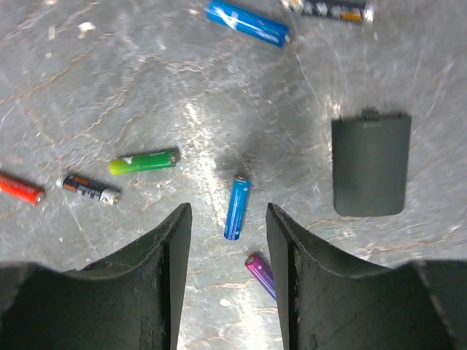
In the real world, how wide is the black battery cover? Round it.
4 centimetres
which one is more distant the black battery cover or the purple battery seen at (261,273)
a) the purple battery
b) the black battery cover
a) the purple battery
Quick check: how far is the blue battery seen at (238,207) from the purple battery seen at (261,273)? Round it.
5 centimetres
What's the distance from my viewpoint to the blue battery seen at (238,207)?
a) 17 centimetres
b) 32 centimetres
a) 17 centimetres
